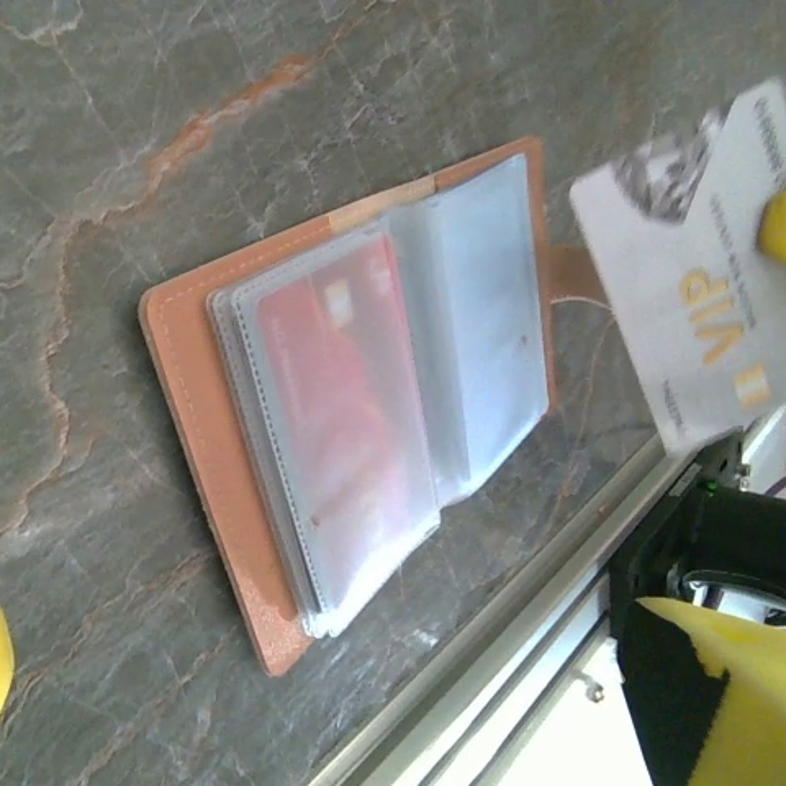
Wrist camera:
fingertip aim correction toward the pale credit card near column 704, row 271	Right by 4.1 inches, up by 1.1 inches
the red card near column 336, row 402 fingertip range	2.9 inches
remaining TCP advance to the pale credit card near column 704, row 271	3.9 inches
